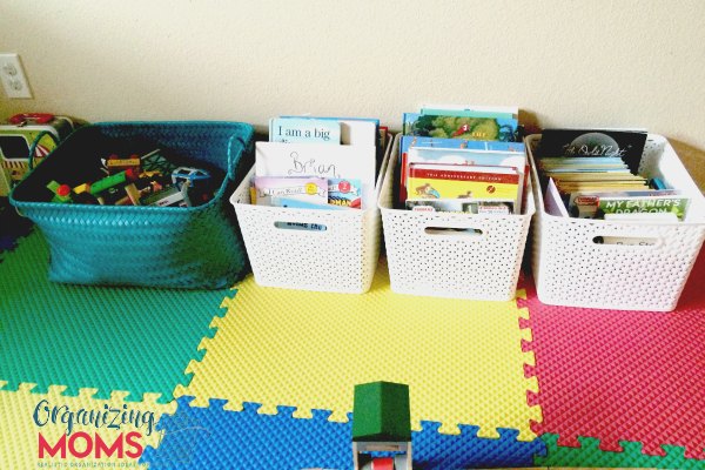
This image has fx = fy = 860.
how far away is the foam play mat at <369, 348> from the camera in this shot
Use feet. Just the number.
5.2
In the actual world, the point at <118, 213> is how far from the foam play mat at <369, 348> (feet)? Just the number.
1.7
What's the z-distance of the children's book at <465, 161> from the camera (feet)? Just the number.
5.3
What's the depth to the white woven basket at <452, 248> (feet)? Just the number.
5.2
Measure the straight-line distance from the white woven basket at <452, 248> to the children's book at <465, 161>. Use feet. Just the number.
0.6
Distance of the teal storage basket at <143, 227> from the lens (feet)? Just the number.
5.3
